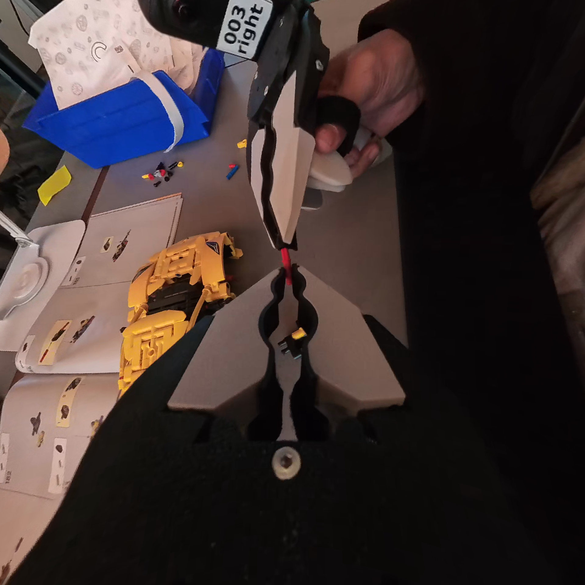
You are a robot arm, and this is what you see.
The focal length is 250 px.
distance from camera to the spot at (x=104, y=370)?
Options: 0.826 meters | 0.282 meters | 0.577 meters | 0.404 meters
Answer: 0.282 meters
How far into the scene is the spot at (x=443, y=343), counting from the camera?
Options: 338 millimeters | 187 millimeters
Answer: 187 millimeters
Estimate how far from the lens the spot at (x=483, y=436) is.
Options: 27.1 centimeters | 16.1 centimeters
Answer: 16.1 centimeters
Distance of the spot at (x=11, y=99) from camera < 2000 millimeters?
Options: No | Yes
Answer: No
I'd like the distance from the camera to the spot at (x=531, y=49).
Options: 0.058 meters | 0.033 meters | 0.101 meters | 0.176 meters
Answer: 0.176 meters
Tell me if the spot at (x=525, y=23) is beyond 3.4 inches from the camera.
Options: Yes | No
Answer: Yes
